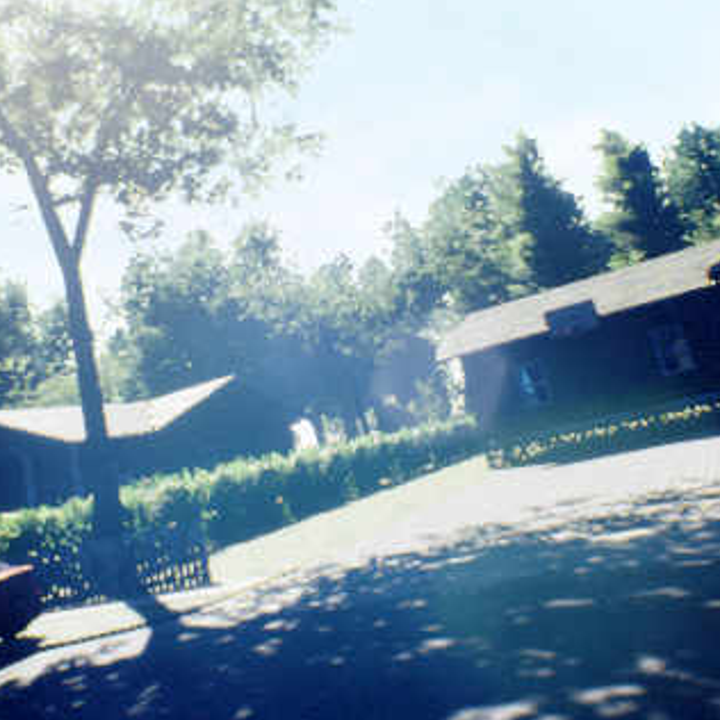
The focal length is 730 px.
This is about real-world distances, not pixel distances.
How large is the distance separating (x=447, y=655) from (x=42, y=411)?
94.0ft

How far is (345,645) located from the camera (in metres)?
7.84

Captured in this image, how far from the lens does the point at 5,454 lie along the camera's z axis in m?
28.6

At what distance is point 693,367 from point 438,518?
13402 millimetres

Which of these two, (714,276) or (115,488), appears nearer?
(115,488)

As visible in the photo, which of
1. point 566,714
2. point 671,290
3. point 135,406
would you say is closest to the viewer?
point 566,714

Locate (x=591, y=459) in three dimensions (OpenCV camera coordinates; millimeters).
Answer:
(7138, 2911, 23477)

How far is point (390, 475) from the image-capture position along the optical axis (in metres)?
38.4

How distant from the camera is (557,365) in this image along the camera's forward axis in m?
27.8

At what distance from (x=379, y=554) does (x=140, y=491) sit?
11.4 meters

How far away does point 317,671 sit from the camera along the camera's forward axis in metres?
7.18

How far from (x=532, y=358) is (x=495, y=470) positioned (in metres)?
4.42

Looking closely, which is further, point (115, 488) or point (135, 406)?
point (135, 406)

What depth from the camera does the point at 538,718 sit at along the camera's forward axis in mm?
4974

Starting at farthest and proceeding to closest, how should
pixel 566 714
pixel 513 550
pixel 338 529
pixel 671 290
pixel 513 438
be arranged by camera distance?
pixel 513 438
pixel 671 290
pixel 338 529
pixel 513 550
pixel 566 714

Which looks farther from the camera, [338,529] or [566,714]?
[338,529]

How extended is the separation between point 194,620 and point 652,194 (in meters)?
59.8

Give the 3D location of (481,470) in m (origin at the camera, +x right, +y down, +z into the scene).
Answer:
(4.83, 4.22, 30.22)

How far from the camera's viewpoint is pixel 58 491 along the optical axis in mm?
34264

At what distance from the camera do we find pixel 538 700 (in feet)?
17.3

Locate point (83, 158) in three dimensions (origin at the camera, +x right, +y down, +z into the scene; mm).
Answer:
(-7066, -5179, 17830)

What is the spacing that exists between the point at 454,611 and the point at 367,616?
3.90 ft

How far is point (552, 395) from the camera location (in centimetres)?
2793
